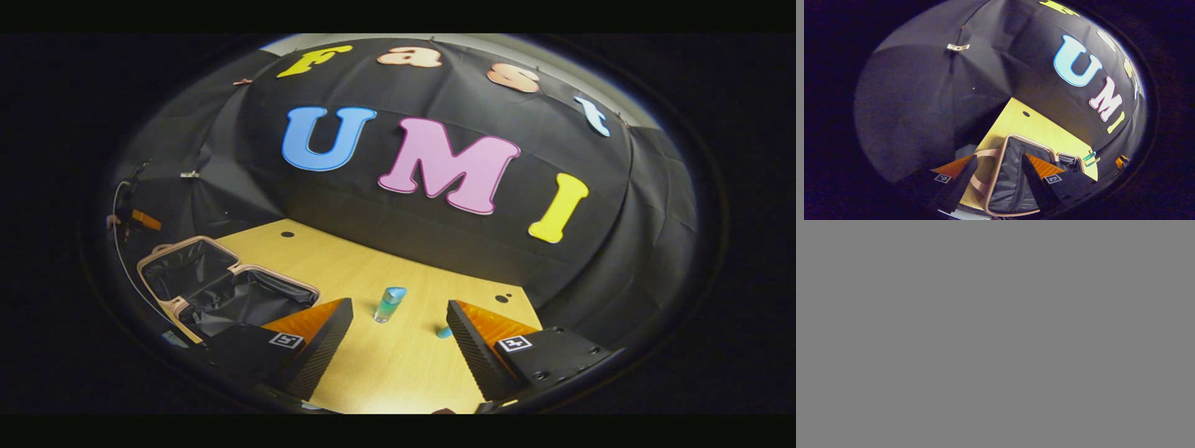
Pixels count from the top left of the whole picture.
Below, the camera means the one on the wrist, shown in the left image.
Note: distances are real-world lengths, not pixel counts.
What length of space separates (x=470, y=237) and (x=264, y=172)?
815mm

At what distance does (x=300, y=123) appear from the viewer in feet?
1.466

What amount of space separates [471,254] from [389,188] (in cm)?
38.5

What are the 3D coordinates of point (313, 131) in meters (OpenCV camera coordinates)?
(-0.285, -0.413, 0.481)

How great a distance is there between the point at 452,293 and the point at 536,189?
0.494 metres

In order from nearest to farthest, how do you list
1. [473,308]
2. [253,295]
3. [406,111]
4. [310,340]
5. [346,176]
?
[310,340]
[473,308]
[253,295]
[406,111]
[346,176]

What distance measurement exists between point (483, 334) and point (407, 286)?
0.508 metres

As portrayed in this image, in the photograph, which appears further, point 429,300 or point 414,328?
point 429,300

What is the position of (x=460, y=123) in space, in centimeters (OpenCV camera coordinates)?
(18.1, -37.9, 42.0)

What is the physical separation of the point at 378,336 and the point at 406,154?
0.544 m

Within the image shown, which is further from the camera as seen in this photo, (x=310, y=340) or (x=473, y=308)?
(x=473, y=308)

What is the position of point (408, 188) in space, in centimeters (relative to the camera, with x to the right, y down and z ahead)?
(3.4, -17.4, 55.9)

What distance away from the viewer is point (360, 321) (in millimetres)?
387

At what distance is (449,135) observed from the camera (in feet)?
1.465

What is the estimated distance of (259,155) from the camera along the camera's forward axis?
0.464m

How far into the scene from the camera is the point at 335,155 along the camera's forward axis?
20.85 inches

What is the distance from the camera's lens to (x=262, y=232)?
60.8 cm

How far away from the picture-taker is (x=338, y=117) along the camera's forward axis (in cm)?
45.3

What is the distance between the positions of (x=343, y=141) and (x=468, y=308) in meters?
0.597

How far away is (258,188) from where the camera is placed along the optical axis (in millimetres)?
551

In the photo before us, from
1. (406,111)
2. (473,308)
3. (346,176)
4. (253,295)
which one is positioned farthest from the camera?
(346,176)

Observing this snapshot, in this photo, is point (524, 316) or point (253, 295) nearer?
point (253, 295)

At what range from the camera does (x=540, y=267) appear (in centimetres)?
59.9
